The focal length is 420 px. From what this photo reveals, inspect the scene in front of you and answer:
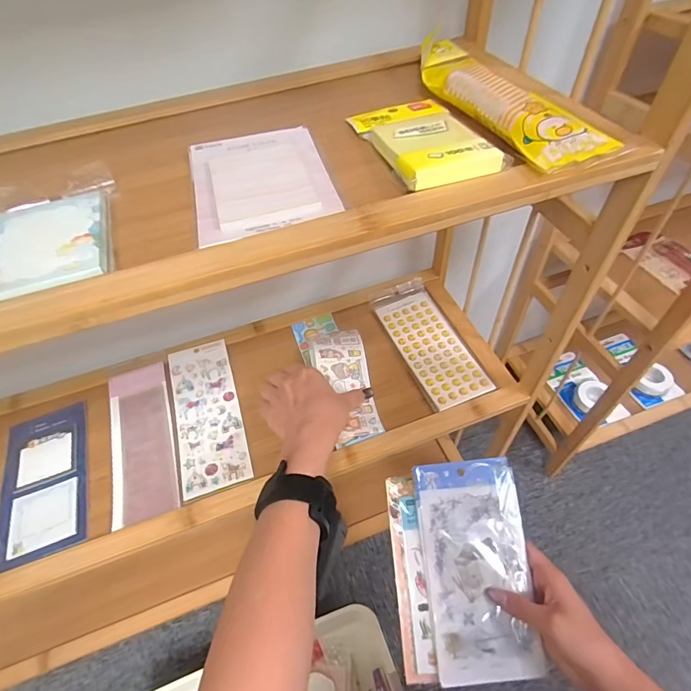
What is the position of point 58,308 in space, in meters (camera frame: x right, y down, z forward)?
(-0.130, -0.017, 0.190)

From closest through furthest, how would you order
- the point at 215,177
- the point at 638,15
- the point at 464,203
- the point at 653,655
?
the point at 464,203 < the point at 215,177 < the point at 638,15 < the point at 653,655

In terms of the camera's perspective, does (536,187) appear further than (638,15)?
No

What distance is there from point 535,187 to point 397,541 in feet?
1.165

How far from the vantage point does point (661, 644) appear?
0.617 m

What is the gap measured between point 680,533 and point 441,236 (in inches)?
26.24

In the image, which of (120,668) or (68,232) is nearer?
(68,232)

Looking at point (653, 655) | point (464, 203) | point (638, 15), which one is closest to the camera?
point (464, 203)

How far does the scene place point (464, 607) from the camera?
409 mm

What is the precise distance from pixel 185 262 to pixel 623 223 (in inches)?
11.05

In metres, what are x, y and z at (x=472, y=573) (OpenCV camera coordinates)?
(0.127, 0.228, 0.417)

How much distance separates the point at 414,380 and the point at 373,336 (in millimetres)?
81

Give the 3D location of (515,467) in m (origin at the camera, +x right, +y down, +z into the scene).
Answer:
(0.323, 0.231, 0.792)

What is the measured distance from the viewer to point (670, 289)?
553mm

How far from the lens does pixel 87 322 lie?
7.56 inches

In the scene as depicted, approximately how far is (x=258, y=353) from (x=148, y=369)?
13.1 cm

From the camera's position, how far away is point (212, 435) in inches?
17.89

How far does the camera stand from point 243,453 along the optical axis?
439mm

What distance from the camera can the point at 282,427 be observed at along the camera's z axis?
15.44 inches

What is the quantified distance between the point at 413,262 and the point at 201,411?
34.0 cm

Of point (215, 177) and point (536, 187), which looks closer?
point (536, 187)

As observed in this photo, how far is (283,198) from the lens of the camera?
0.788ft

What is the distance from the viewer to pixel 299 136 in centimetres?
28.5
